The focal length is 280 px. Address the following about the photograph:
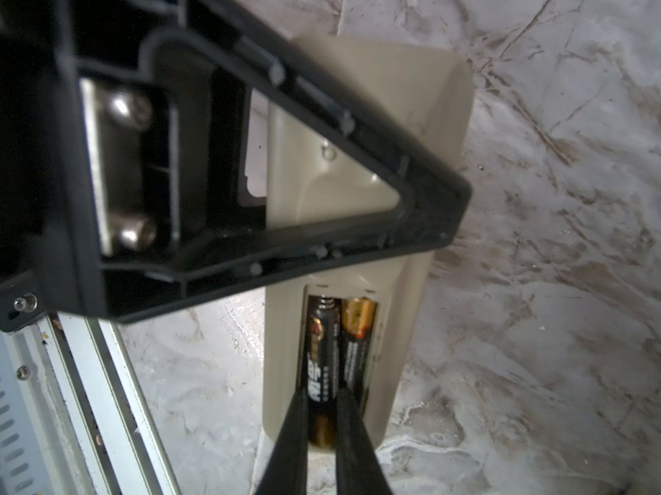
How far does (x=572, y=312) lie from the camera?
7.09 inches

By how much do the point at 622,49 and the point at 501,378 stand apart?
215mm

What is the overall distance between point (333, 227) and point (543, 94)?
209mm

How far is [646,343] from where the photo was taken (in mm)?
175

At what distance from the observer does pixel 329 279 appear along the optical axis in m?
0.077

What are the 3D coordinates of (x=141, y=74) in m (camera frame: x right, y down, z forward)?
(-0.029, -0.025, 0.042)

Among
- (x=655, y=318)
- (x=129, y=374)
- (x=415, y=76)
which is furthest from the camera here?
(x=129, y=374)

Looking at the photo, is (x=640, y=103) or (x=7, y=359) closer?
(x=640, y=103)

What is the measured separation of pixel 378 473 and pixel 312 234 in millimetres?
52

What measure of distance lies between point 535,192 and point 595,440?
0.478ft

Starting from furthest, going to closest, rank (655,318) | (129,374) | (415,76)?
(129,374) → (655,318) → (415,76)

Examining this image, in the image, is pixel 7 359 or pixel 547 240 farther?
pixel 7 359

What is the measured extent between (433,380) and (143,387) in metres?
0.207

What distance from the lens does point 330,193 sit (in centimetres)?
6.6

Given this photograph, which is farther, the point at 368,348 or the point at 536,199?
the point at 536,199

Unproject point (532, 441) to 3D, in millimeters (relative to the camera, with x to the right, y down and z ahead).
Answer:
(124, 112, 178)

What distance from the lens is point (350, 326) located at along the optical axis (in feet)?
0.281

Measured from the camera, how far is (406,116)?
6.1 cm

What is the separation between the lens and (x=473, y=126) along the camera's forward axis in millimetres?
192

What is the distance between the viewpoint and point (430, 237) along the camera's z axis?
0.066 meters

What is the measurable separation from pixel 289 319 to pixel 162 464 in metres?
0.204

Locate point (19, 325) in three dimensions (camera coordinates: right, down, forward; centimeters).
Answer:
(-23.6, 5.5, 20.6)

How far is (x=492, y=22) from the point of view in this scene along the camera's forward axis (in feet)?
0.642
